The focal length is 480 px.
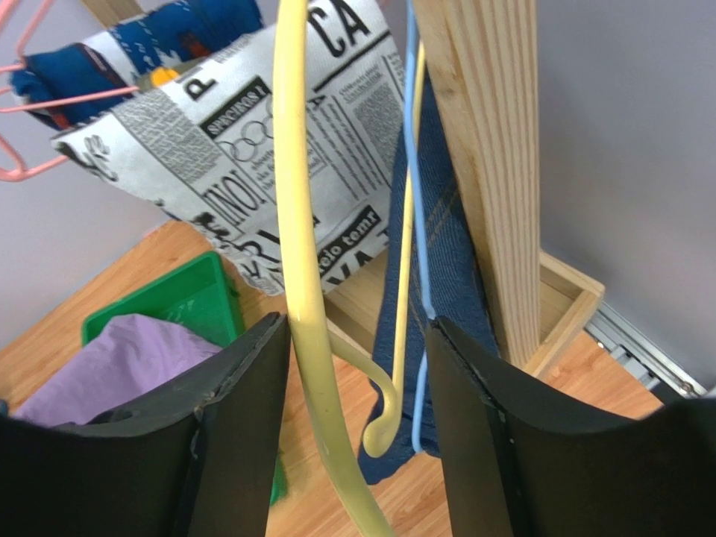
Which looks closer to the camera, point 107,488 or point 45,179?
point 107,488

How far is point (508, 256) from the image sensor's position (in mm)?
297

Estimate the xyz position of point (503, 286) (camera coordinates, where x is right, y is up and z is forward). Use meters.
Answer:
(0.097, -0.012, 0.320)

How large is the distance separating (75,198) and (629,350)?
814mm

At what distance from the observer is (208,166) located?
362mm

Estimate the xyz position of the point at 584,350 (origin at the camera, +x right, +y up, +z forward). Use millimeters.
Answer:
(261, -94, 553)

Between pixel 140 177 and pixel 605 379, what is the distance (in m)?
0.51

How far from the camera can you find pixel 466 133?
7.61 inches

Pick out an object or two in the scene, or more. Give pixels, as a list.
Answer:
- bare yellow hanger [297, 224]
- blue hanger [422, 250]

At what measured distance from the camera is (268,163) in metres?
0.38

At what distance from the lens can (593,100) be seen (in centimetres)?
36.3

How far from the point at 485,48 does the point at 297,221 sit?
9.5 cm

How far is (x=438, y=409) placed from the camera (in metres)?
0.12

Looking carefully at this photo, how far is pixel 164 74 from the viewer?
17.41 inches

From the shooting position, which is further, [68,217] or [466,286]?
[68,217]

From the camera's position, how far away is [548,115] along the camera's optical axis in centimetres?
42.6

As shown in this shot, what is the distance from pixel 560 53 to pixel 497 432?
14.45 inches

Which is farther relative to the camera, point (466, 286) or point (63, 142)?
point (63, 142)
